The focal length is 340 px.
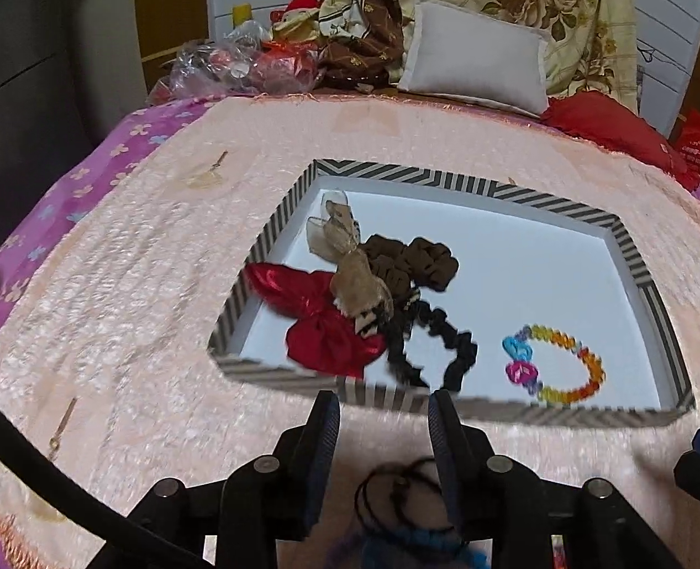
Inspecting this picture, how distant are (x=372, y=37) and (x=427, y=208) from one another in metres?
0.726

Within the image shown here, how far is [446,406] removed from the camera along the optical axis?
102 millimetres

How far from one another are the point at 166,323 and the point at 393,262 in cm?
18.2

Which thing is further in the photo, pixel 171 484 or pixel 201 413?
pixel 201 413

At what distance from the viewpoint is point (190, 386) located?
20.3 cm

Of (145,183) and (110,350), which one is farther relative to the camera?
(145,183)

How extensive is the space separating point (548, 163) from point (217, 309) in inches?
19.12

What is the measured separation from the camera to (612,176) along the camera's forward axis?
419 mm

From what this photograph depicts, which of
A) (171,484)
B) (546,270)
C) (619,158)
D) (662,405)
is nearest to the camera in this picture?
(171,484)

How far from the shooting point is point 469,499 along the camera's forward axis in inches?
2.45

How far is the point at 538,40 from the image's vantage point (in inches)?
28.40

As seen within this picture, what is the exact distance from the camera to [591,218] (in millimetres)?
288

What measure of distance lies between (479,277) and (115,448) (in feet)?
0.992

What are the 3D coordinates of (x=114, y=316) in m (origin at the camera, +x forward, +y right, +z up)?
(0.246, -0.208, -0.022)

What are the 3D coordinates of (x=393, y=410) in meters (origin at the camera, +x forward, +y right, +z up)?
(0.185, 0.024, -0.072)

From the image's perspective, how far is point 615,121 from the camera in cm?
53.2

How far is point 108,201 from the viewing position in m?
0.373

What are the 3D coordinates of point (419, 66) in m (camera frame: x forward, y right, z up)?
(0.754, 0.164, 0.582)

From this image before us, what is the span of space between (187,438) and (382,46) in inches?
36.38

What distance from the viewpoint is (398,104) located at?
569mm

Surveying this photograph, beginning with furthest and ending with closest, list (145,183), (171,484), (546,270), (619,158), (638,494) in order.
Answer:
(619,158)
(145,183)
(546,270)
(638,494)
(171,484)

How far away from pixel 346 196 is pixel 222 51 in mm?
788

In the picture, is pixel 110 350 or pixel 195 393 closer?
pixel 195 393
